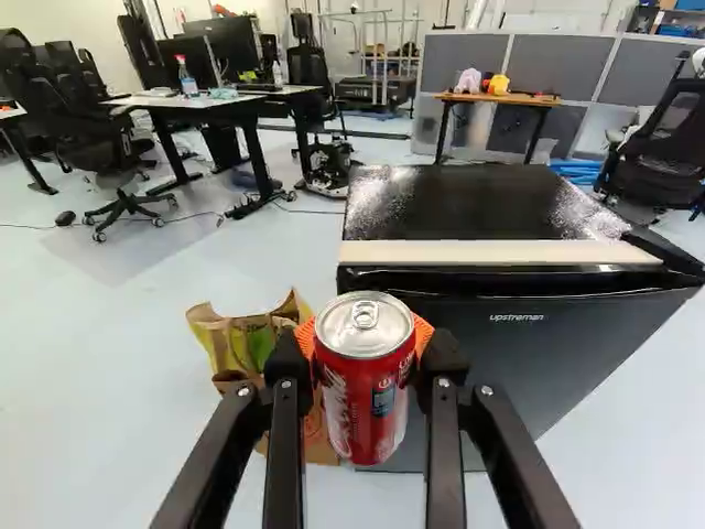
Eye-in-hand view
Not the pixel distance, the real one: how far is the upright red can located at (x=360, y=410) from pixel (x=615, y=65)?
=> 358.5 centimetres
I want the one farther from the camera, pixel (x=202, y=424) or the upright red can located at (x=360, y=410).
=> pixel (x=202, y=424)
Is the black fridge located at (x=550, y=331) nearer the camera than pixel (x=562, y=384) is?
=> yes
Quick sanity check: pixel (x=301, y=250) more than 89 centimetres out from the camera?
=> yes
Camera distance of pixel (x=615, y=65)?
=> 221.7 centimetres
